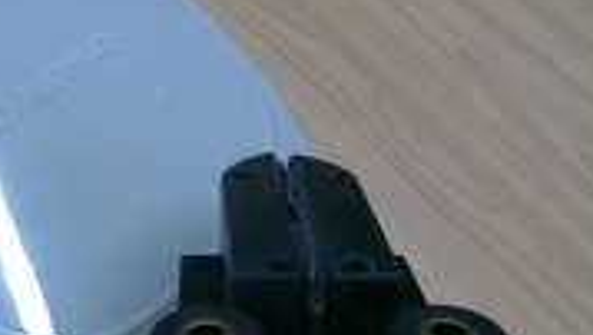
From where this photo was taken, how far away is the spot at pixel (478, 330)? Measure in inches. 2.8
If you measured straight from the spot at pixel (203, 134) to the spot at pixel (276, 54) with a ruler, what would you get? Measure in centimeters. 21.6
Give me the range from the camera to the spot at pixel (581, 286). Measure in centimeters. 28.0
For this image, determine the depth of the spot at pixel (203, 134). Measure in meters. 0.122
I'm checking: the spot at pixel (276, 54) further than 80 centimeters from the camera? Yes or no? No.
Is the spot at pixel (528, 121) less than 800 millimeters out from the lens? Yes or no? Yes.
